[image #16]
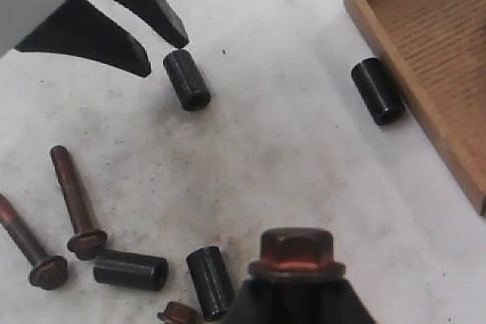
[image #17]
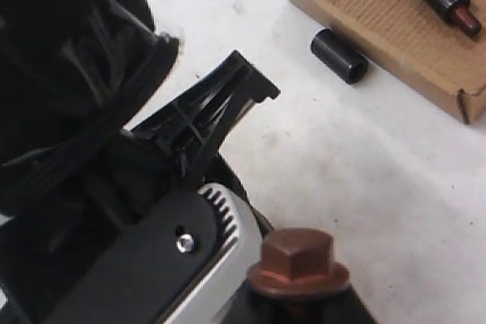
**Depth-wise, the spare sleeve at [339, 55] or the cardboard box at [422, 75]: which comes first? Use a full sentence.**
Between the spare sleeve at [339, 55] and the cardboard box at [422, 75], the one closer to the camera is the cardboard box.

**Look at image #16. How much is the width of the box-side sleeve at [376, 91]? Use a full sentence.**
In reality, the box-side sleeve at [376, 91] is 18 mm wide.

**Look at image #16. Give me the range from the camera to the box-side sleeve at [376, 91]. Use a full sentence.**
Along the camera's viewing axis, the box-side sleeve at [376, 91] is 299 mm out.

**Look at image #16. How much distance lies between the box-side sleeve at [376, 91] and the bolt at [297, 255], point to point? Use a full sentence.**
The straight-line distance between the box-side sleeve at [376, 91] and the bolt at [297, 255] is 201 mm.

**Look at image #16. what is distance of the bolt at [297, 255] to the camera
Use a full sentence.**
Seen from the camera, the bolt at [297, 255] lies at a depth of 111 mm.

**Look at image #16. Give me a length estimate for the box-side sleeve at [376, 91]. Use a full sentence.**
Along its longest axis, the box-side sleeve at [376, 91] measures 38 mm.

